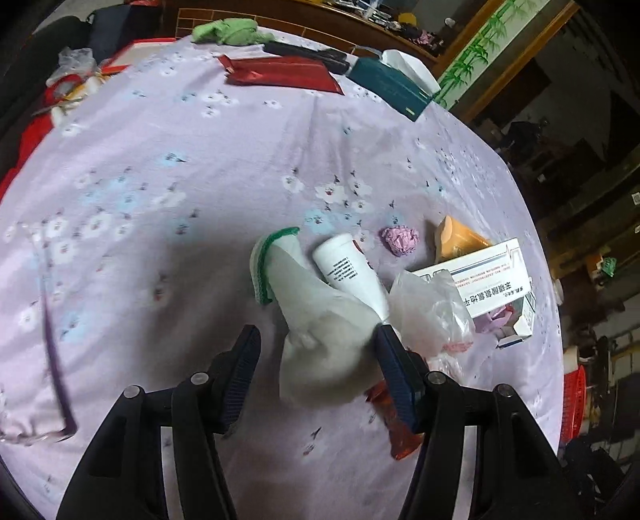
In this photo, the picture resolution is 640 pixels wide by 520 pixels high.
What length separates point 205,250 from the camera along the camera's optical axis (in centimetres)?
14.7

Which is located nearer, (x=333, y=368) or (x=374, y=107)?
(x=333, y=368)

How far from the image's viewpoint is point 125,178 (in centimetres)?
14.0

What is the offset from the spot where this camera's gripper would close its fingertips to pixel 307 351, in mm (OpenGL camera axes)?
(-5, -4, 23)

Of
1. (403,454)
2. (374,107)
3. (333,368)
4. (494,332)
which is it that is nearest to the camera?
(333,368)

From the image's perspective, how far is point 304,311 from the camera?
107 mm

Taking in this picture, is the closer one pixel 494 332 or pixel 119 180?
pixel 119 180

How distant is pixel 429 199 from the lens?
260 millimetres

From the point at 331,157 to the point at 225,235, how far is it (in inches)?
5.20

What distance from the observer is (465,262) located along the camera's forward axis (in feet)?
0.574

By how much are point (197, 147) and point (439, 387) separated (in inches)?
8.97

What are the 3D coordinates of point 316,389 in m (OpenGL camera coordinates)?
(-0.001, -0.059, -0.108)

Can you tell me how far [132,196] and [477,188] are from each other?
1.537 feet

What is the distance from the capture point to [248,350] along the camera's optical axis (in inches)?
3.80

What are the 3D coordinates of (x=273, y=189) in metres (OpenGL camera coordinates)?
(-0.035, 0.060, -0.184)

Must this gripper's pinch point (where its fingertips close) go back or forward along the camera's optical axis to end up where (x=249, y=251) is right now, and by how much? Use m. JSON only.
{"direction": "forward", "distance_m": 0.027}

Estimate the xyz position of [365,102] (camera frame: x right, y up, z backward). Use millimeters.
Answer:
(72, 252, -314)

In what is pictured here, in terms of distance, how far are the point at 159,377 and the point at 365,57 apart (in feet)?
1.651

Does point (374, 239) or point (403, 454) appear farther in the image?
point (374, 239)

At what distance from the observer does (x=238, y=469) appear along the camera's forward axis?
10.0cm

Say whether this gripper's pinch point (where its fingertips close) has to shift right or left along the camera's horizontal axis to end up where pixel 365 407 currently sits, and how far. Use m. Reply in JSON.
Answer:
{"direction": "right", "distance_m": 0.031}

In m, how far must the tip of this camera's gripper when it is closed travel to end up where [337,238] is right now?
0.058

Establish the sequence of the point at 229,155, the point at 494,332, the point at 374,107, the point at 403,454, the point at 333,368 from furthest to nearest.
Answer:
the point at 374,107
the point at 494,332
the point at 229,155
the point at 403,454
the point at 333,368

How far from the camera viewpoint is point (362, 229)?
0.200 metres

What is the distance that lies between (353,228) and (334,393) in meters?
0.130

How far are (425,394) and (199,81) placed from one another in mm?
349

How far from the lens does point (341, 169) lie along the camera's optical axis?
0.222m
